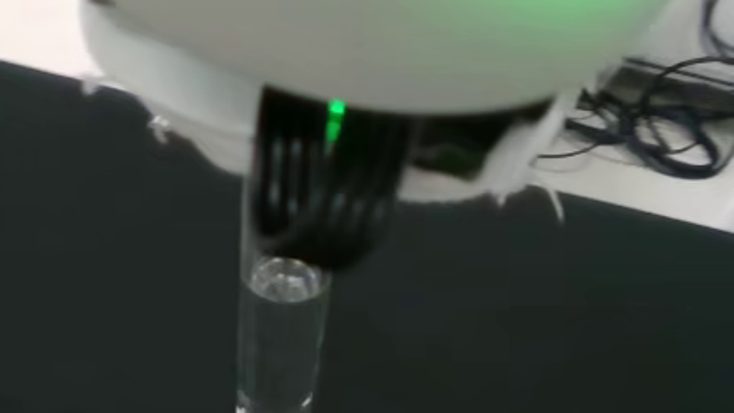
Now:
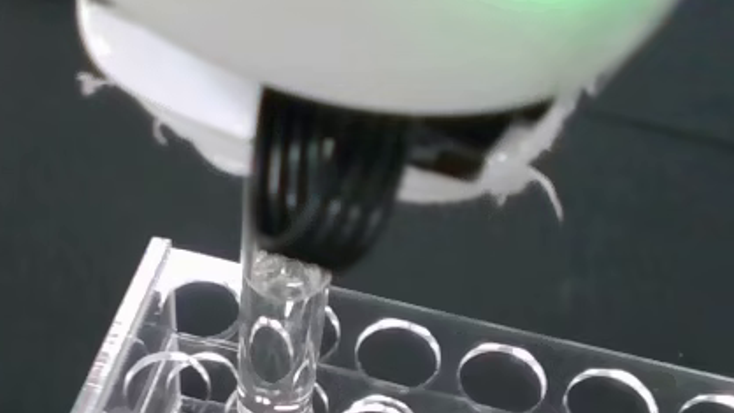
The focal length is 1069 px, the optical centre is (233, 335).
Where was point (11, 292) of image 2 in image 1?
out of view
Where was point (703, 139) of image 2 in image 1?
out of view
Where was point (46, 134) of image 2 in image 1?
out of view
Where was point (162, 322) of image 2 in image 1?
out of view
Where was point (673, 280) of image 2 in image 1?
out of view
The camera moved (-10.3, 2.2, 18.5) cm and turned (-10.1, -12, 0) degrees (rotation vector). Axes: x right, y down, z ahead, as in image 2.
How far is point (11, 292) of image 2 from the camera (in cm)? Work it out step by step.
Match in image 1: out of view, so can't triangulate
Estimated depth ≈ 34.0 cm
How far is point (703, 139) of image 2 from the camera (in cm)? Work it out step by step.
Match in image 1: out of view, so can't triangulate
Estimated depth ≈ 38.1 cm
